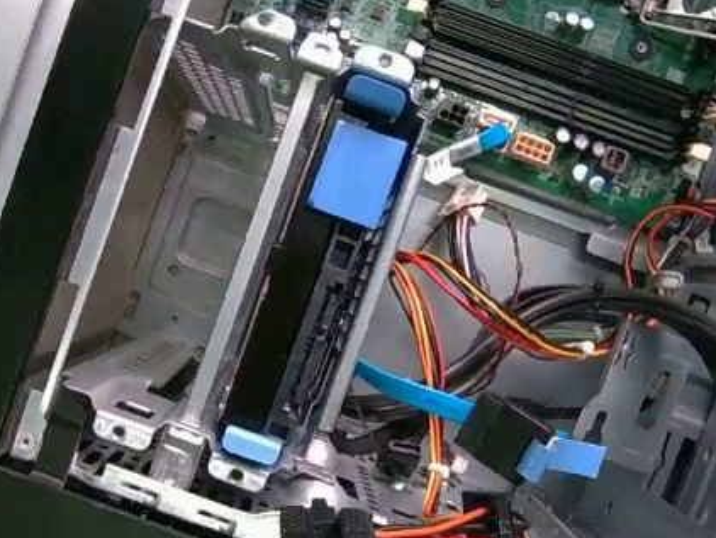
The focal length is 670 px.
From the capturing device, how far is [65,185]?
0.552 ft

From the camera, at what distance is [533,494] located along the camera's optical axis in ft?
1.164

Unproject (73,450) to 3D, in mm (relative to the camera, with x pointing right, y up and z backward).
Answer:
(-77, -49, -175)

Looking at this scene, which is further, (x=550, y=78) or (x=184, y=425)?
(x=550, y=78)

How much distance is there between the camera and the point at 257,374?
0.633ft

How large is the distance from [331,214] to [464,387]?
12.1 cm

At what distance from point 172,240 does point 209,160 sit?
0.045m

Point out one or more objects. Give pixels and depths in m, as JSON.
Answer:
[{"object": "disk", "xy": [313, 308], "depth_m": 0.194}]

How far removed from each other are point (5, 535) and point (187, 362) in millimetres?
122

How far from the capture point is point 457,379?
28.1cm

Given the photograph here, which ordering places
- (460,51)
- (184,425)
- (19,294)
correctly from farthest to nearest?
1. (460,51)
2. (184,425)
3. (19,294)

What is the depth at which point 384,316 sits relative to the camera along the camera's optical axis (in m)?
0.346

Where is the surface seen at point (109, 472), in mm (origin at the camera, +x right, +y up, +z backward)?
(-67, -55, -175)

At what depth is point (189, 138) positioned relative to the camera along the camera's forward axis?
1.103 ft

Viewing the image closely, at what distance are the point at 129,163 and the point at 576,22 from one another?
0.795ft

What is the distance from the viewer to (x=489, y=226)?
347 mm

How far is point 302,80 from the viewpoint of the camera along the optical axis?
0.632ft

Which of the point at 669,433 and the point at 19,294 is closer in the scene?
the point at 19,294
